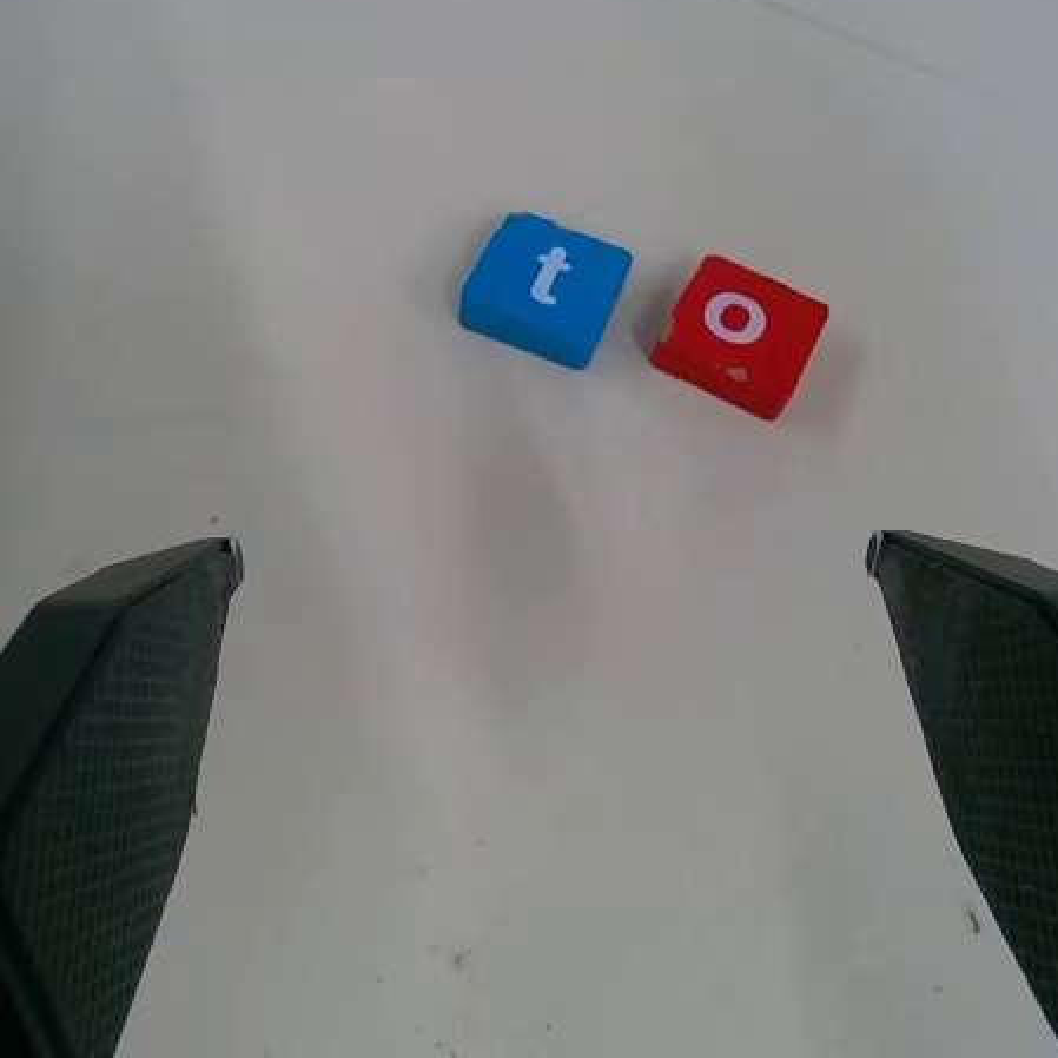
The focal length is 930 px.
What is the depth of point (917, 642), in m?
0.094
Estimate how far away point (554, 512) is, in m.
0.201
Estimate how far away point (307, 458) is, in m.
0.204
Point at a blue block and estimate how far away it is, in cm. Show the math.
Position in the image: (545, 281)
Edges: (479, 263), (608, 313)
Apparent size = sqrt((608 - 479)^2 + (313 - 263)^2) = 138 px
Real size ≈ 3.3 cm
Distance from the camera = focal length * real size / apparent size = 930 * 3.3 / 138 = 22.2 cm
